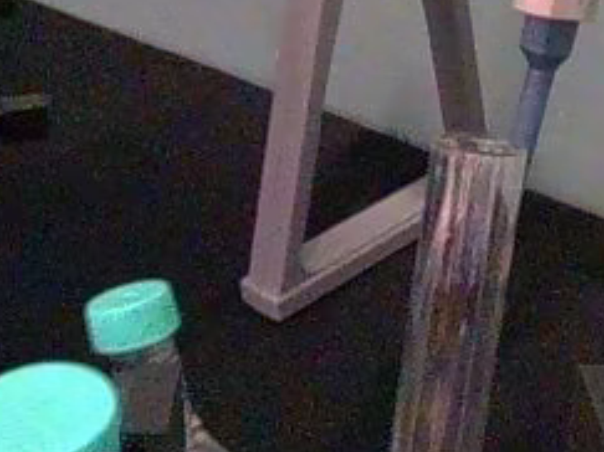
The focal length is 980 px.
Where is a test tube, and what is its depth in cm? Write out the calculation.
Pixel: (475, 172)
Endpoints: (404, 359), (493, 372)
Size in pixels = √((493 - 404)² + (372 - 359)²) = 90 px
Actual size ≈ 1.7 cm
Distance = focal length · actual size / size in pixels = 980 · 1.7 / 90 = 18.5 cm
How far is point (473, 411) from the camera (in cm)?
18.7
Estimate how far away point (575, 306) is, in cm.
44.0
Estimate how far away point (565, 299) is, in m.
0.446
